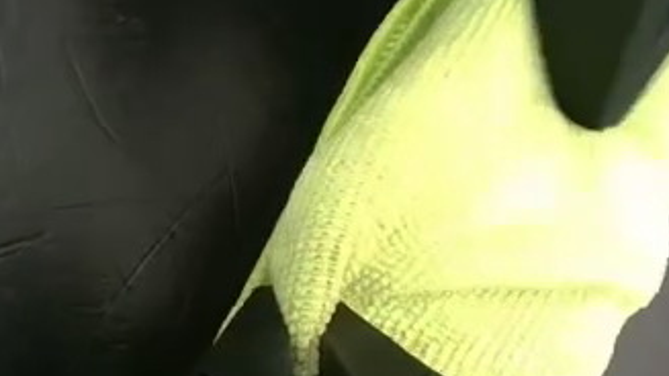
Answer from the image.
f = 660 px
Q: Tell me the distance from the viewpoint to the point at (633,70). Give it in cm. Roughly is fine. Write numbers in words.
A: Fourteen centimetres.
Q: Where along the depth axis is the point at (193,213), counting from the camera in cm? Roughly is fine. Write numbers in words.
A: Thirteen centimetres.
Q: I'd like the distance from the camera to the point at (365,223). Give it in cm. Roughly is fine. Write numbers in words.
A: Twelve centimetres.
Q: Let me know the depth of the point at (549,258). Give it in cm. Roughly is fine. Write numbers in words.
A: Fourteen centimetres.
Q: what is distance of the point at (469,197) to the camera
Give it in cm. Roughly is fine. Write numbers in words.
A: Thirteen centimetres.
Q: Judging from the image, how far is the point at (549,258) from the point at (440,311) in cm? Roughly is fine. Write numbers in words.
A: Three centimetres.
